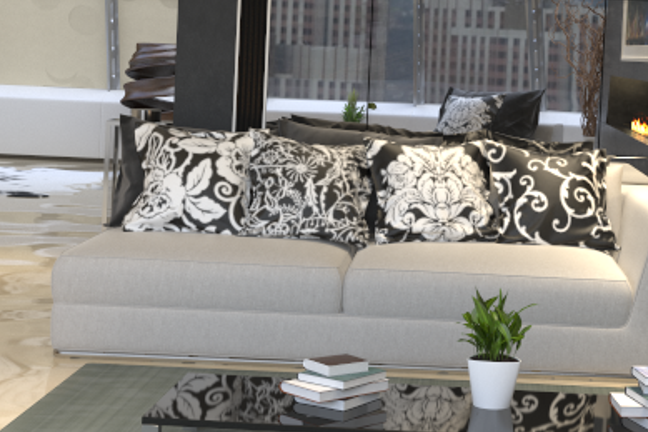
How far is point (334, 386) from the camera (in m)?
4.524
